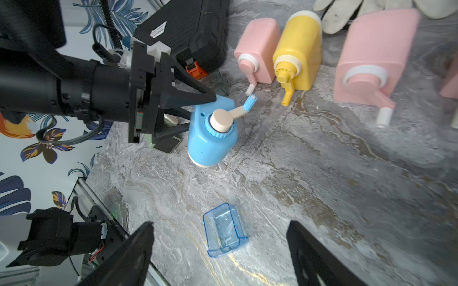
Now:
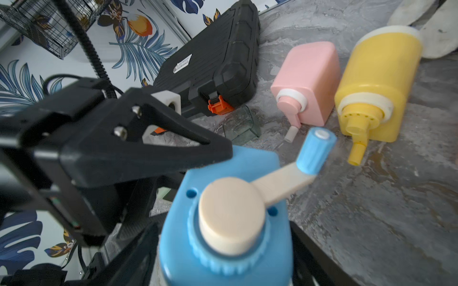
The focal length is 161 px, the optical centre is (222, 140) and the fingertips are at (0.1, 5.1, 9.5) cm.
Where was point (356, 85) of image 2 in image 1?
[282, 50]
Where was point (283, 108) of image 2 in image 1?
[243, 69]
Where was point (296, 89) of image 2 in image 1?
[250, 54]
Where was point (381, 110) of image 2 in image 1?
[294, 66]
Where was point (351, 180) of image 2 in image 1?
[284, 117]
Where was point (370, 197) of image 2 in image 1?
[293, 125]
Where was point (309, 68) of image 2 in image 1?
[259, 38]
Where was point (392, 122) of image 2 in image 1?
[303, 75]
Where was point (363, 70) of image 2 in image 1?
[287, 40]
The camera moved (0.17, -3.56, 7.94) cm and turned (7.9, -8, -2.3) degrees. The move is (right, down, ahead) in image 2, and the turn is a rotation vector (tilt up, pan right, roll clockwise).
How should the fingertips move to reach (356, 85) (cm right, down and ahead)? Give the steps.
In image 1: (282, 50)
Lens distortion: small
With the camera's turn undone = (282, 50) rotated by (-7.9, 8, 2.3) degrees = (307, 75)
Disparity in x = 307 - 356 = -49 px
Pixels from centre = 307 - 222 = 85 px
Depth = (focal length × move right - pixels from centre × move ahead) / disparity = (161 × 0.17 - 85 × 7.94) / (-49) = (27.37 - 674.9) / (-49) = -647.53 / (-49) = 13.2 cm
Right of the camera ≈ 11.1 cm
Down from the camera ≈ -4.2 cm
Offset = (right, down, depth) - fingertips = (11.1, -4.2, 13.2) - (0.1, 5.1, 9.5) = (11.0, -9.3, 3.7) cm
Would closing now pinch that exact spot? no
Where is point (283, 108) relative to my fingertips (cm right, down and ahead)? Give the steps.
In image 1: (243, 69)
Lens distortion: small
With the camera's turn undone = (243, 69) rotated by (-7.9, 8, 2.3) degrees = (267, 94)
Disparity in x = 267 - 283 = -16 px
Pixels from centre = 267 - 222 = 45 px
Depth = (focal length × move right - pixels from centre × move ahead) / disparity = (161 × 0.17 - 45 × 7.94) / (-16) = (27.37 - 357.3) / (-16) = -329.93 / (-16) = 20.6 cm
Right of the camera ≈ 8.0 cm
Down from the camera ≈ -3.7 cm
Offset = (right, down, depth) - fingertips = (8.0, -3.7, 20.6) - (0.1, 5.1, 9.5) = (7.9, -8.8, 11.1) cm
Would closing now pinch that exact spot? no
